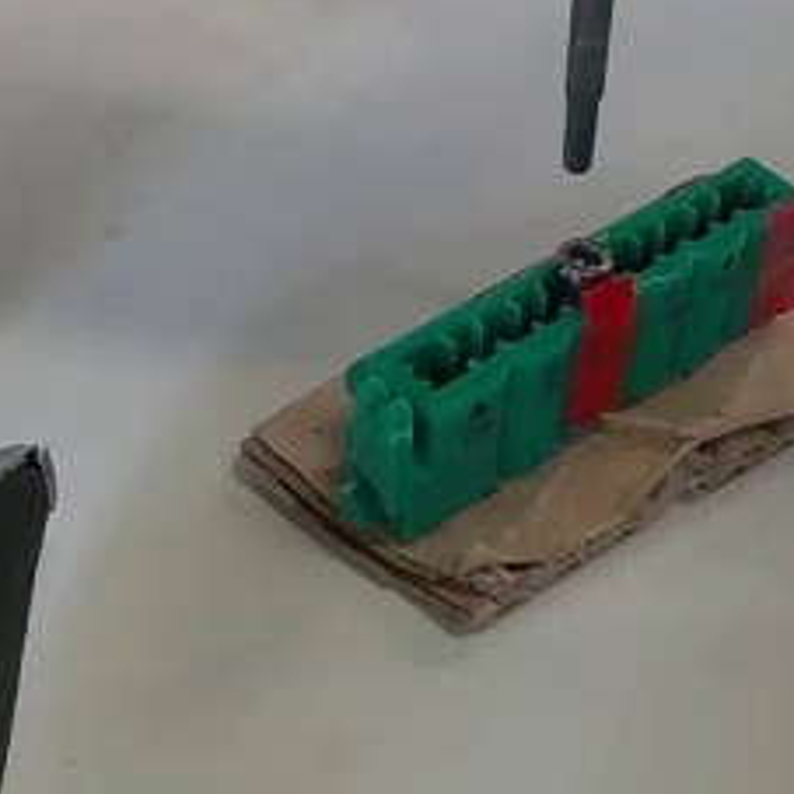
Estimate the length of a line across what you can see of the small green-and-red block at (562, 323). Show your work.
Real size ≈ 1.4 cm
Endpoints: (529, 267), (613, 408)
Size in pixels = √((613 - 529)² + (408 - 267)²) = 164 px
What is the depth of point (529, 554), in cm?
11.0
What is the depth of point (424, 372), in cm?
11.1
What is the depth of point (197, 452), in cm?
12.1
